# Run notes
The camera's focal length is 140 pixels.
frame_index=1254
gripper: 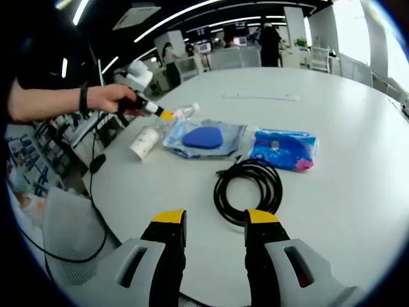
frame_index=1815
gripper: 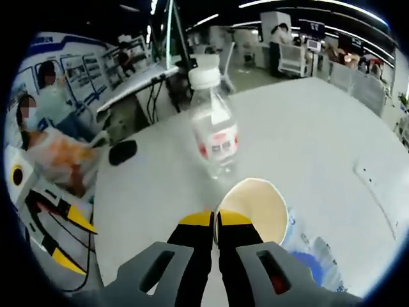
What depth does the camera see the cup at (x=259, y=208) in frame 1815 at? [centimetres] 11.3 centimeters.
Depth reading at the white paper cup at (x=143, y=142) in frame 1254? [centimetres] 32.4 centimeters.
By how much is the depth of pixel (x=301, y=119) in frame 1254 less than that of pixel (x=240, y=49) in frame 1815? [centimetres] 294.2 centimeters.
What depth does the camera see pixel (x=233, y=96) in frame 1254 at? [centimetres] 50.1 centimeters.
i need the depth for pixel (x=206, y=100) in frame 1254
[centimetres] 53.2 centimeters.
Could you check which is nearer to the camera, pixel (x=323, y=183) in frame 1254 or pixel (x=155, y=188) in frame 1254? Pixel (x=323, y=183) in frame 1254.
